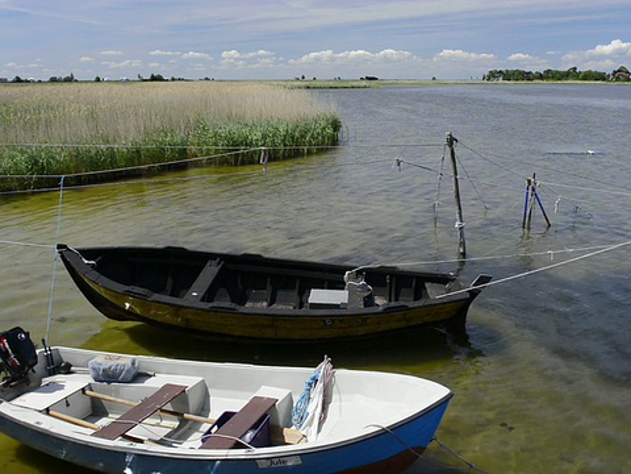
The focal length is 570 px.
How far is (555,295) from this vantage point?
1110 centimetres

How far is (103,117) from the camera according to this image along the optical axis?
23554 mm

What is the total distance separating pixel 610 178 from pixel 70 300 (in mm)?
19076

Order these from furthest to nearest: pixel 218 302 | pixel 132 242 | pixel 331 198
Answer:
pixel 331 198
pixel 132 242
pixel 218 302

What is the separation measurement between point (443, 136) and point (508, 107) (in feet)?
93.5

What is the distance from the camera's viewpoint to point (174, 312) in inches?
353

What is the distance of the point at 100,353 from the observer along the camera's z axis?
7.67 meters

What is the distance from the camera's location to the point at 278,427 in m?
6.22

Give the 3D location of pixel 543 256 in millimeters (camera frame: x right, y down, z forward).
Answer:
(5436, 454, 13361)

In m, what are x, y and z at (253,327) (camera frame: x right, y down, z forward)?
(-0.94, 1.37, 8.78)

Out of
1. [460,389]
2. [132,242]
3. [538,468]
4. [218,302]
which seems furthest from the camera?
[132,242]

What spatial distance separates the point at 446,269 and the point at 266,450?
8.37m

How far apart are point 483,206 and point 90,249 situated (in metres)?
12.3

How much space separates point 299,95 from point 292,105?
573 centimetres

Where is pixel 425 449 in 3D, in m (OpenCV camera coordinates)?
(1.18, 2.28, 6.10)

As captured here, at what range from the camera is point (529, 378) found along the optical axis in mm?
8232

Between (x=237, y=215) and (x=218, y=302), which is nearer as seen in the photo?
(x=218, y=302)

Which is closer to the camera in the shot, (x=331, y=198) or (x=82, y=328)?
(x=82, y=328)

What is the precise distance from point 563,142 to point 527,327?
2447 centimetres

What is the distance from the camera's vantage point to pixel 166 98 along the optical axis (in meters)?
30.4

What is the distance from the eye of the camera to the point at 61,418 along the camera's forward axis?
6669 millimetres

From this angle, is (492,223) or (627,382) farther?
(492,223)

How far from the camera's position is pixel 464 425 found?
23.3 ft
